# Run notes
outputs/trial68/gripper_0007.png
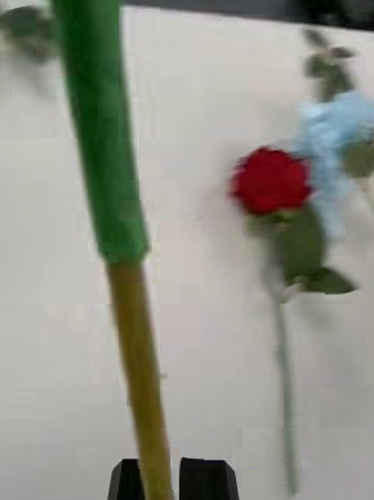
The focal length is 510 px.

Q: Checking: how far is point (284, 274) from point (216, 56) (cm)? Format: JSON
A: {"value_cm": 28.0}
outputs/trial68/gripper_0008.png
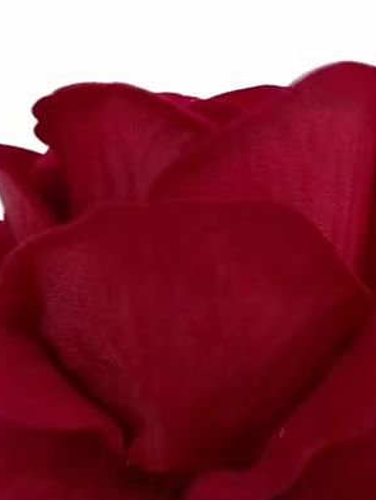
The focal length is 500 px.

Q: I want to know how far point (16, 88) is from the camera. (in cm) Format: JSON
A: {"value_cm": 19.3}
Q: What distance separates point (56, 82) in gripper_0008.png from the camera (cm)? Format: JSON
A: {"value_cm": 19.5}
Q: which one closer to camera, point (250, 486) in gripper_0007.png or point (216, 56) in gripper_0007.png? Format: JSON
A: {"value": "point (250, 486) in gripper_0007.png"}
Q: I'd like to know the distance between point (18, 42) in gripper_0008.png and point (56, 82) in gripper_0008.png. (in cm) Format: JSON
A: {"value_cm": 2.2}
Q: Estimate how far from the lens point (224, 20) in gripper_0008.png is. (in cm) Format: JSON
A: {"value_cm": 20.3}
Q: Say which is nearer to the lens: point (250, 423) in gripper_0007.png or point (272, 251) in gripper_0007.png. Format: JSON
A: {"value": "point (250, 423) in gripper_0007.png"}
